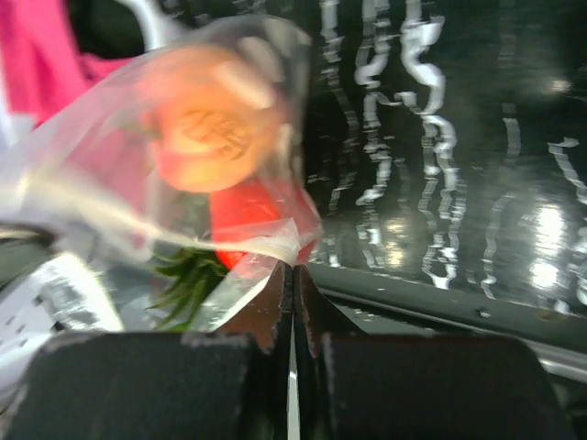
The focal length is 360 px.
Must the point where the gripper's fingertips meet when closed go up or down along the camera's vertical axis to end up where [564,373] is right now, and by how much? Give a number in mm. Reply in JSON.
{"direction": "down", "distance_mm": 95}

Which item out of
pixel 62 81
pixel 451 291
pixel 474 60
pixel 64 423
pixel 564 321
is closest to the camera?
pixel 64 423

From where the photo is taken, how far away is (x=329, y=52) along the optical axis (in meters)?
0.298

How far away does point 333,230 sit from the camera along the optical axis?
0.356m

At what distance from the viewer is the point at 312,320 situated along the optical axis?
8.7 centimetres

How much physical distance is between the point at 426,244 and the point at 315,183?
11.7 centimetres

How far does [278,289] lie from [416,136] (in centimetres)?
21.4

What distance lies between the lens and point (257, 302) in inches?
3.90

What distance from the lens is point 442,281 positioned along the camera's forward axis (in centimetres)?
30.5

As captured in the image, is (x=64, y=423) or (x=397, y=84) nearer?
(x=64, y=423)

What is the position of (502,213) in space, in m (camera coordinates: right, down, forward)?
(0.150, -0.008, 0.260)

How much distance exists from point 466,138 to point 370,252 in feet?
0.430

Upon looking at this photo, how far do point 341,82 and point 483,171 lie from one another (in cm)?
13.4

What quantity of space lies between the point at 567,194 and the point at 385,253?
0.471 ft

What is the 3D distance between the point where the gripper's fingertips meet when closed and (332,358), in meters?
0.117

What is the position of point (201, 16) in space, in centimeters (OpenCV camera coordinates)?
(-9.9, -21.4, 36.7)

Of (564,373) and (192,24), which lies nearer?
(564,373)

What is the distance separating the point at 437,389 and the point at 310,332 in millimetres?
50

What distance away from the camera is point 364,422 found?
2.9 centimetres

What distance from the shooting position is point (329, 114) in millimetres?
317

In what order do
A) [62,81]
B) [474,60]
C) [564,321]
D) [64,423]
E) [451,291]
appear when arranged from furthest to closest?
[62,81] > [451,291] > [564,321] > [474,60] > [64,423]

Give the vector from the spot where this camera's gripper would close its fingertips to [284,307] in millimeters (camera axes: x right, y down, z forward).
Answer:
(-2, 3, -53)

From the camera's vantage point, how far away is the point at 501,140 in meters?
0.246

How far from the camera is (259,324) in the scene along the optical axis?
0.273 feet

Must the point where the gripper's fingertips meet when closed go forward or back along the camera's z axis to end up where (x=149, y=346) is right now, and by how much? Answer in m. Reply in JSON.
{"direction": "back", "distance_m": 0.116}

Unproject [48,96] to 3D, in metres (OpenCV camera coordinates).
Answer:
(-0.337, -0.172, 0.480)

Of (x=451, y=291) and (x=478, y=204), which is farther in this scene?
(x=451, y=291)
